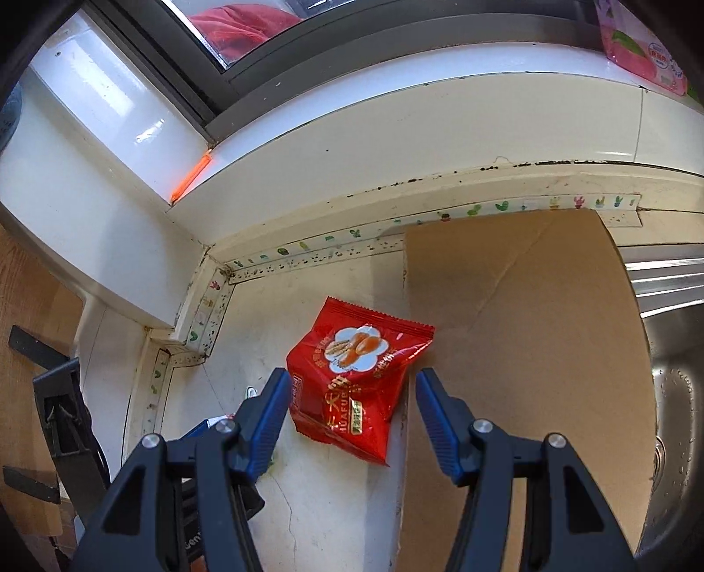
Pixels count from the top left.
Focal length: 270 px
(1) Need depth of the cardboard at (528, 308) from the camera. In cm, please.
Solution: 14 cm
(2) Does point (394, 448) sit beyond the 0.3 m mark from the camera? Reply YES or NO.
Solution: NO
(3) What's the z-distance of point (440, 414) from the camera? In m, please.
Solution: 0.09 m
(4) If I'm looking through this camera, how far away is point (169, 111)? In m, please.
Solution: 0.20 m
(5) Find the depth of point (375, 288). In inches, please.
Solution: 8 in
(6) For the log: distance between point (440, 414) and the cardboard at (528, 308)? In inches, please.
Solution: 4 in
